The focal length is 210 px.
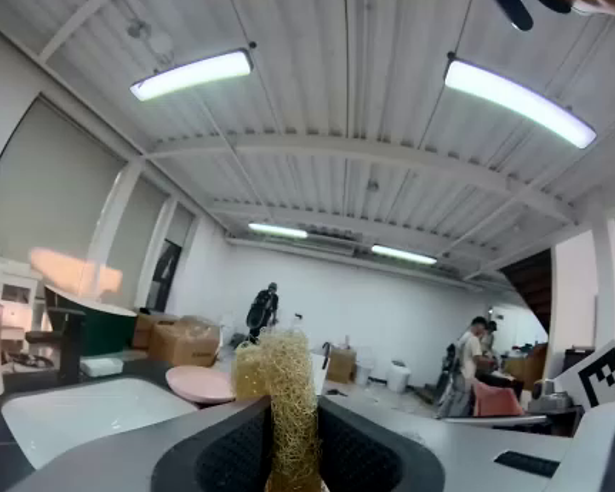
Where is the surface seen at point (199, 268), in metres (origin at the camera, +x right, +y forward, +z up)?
(-2.438, 4.510, -0.452)

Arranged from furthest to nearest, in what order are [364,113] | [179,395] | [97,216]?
[97,216] → [364,113] → [179,395]

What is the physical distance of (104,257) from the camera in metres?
2.353

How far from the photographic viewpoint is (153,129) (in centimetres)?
248.1

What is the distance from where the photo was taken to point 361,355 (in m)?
4.256

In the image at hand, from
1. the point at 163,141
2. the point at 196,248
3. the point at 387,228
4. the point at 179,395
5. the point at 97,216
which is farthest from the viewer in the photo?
the point at 196,248

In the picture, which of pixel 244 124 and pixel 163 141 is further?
pixel 163 141

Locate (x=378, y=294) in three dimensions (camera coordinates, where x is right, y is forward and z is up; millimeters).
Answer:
(1669, 4829, -1086)

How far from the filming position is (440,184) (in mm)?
2551

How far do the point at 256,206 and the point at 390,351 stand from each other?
167.81 inches

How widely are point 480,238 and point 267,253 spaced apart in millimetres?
4565

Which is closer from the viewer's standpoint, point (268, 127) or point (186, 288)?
point (268, 127)

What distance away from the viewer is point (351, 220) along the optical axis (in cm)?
387.4

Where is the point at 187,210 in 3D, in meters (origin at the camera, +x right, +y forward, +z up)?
(-2.505, 4.249, 0.834)

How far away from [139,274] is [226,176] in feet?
7.353

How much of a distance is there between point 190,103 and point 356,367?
200.18 inches

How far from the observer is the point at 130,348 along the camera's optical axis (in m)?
2.205

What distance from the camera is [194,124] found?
2413 millimetres

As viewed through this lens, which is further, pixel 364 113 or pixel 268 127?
pixel 268 127

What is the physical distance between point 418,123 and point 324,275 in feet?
12.431

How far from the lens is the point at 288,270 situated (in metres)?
5.256

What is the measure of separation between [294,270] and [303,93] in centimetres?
391.5

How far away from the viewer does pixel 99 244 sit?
7.426 ft
